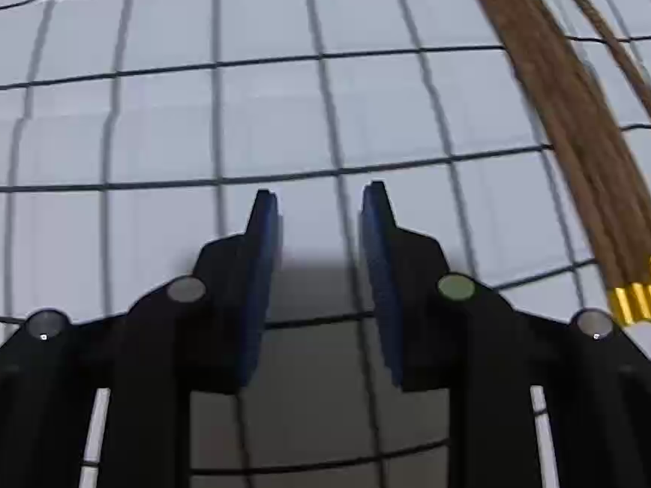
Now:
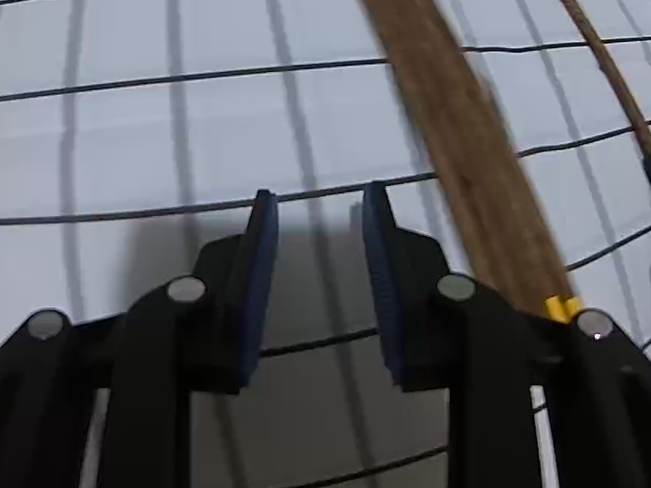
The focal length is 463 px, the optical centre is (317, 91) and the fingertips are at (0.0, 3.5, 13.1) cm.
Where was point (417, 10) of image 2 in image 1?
[526, 4]
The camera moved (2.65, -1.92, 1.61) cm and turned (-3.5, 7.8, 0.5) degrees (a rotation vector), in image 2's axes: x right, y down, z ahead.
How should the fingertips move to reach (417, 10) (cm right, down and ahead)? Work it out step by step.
In image 1: (526, 4)
Lens distortion: too large to triangulate
Depth ~ 18.7 cm
Right of the camera = (x - centre x) * depth / focal length = (417 - 317) * 18.7 / 463 = 4.0 cm
Down from the camera = (y - centre y) * depth / focal length = (10 - 91) * 18.7 / 463 = -3.3 cm
From the fingertips = (right, down, depth) - fingertips = (4.0, -3.3, 18.7) - (0.0, 3.5, 13.1) = (4.0, -6.8, 5.6) cm
Between the fingers? no
